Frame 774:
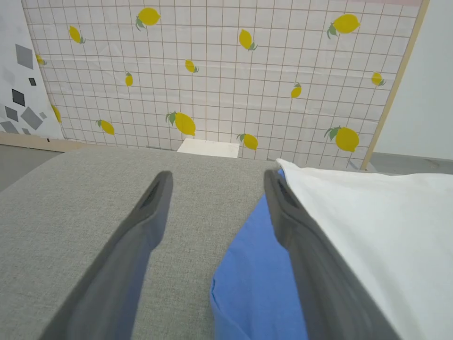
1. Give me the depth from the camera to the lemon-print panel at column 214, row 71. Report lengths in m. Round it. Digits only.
0.78
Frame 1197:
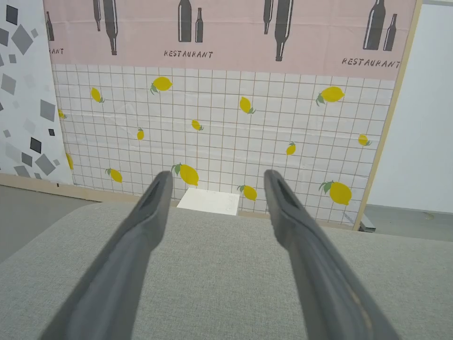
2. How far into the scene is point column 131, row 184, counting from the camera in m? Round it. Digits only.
1.03
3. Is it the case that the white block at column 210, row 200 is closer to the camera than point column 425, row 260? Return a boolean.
false
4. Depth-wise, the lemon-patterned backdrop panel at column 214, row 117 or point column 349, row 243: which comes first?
point column 349, row 243
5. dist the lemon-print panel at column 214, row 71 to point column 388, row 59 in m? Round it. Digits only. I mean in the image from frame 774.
0.53
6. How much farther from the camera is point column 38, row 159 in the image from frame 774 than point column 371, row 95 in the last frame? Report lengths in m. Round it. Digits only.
0.22
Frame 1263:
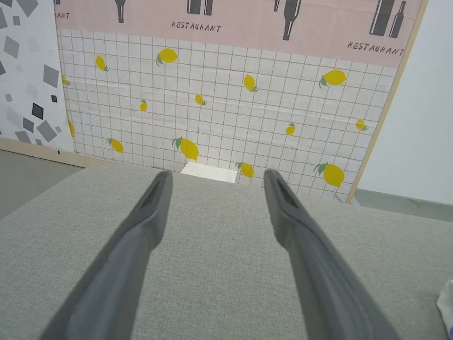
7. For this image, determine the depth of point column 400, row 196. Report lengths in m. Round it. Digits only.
1.16
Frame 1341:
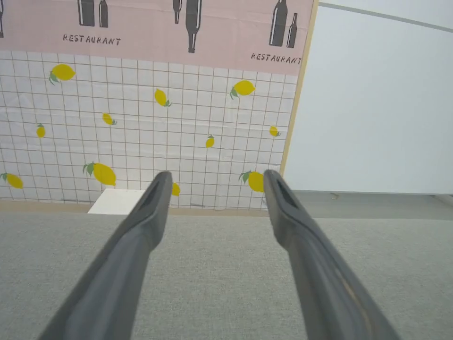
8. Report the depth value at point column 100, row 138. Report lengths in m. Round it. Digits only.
0.79
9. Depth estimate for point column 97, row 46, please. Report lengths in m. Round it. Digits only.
0.68
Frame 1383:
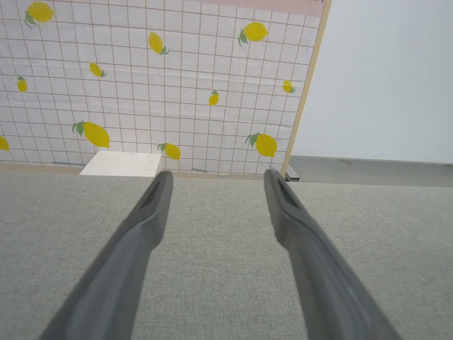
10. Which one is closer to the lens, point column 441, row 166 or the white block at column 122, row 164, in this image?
white block at column 122, row 164
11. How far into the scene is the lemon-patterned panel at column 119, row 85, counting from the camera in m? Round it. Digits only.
0.69
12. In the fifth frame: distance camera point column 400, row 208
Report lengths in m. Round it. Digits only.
0.33
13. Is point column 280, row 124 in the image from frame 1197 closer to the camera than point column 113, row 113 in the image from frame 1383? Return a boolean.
false
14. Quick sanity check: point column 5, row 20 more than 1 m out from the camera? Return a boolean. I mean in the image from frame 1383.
false
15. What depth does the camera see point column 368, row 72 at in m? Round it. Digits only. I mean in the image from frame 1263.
0.78
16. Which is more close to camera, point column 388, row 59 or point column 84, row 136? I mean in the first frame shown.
point column 388, row 59
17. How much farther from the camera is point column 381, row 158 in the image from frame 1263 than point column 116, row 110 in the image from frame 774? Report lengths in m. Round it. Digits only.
0.18
